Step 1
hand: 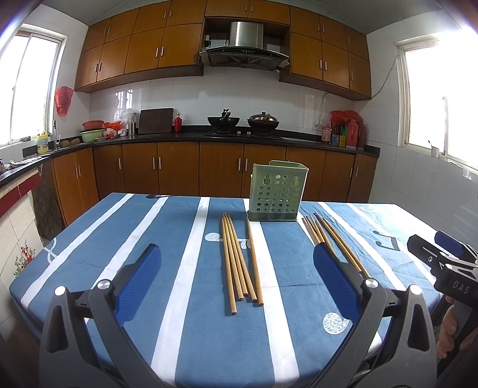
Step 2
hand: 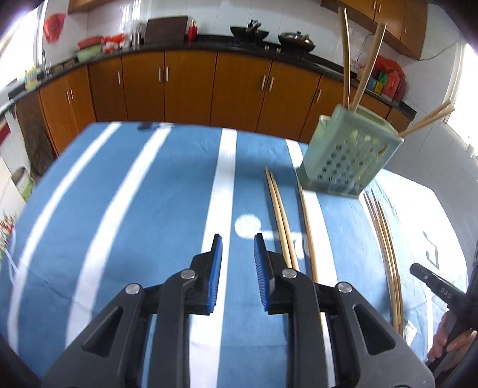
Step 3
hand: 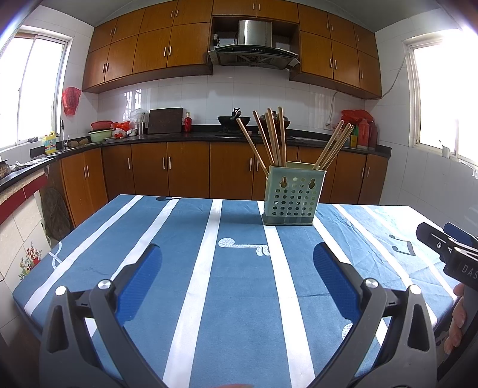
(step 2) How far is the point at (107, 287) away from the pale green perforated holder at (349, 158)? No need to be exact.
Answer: about 0.34 metres
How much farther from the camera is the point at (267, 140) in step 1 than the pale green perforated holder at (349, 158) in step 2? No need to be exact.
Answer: 1.28 metres
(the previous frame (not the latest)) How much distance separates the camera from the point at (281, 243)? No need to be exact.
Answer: about 0.20 metres
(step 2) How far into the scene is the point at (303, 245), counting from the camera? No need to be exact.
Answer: about 0.21 metres
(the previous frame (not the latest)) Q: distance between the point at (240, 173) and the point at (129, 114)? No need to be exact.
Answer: about 1.51 metres
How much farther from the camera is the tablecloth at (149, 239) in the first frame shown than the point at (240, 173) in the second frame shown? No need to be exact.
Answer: 0.06 metres
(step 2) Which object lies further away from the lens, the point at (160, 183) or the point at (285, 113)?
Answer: the point at (285, 113)
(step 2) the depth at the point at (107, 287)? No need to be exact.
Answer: about 0.13 metres
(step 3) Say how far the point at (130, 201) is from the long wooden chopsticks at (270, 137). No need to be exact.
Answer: about 0.44 metres
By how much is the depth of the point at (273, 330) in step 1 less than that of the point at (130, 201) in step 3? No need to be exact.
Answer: 0.32 metres
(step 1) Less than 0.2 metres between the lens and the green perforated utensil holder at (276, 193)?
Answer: no
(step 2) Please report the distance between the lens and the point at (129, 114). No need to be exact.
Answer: about 1.26 metres
